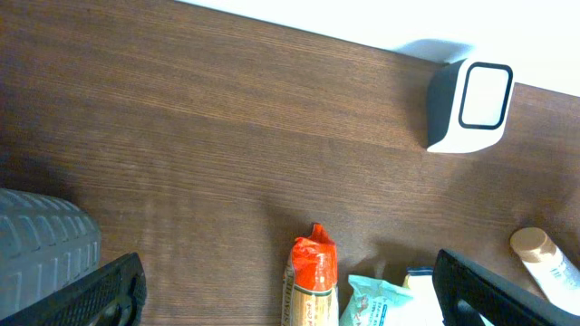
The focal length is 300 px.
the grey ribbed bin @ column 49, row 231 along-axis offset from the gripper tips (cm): 11
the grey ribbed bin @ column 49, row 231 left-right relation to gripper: left
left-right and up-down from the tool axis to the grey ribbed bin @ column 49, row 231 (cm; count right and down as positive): (-19, 8)
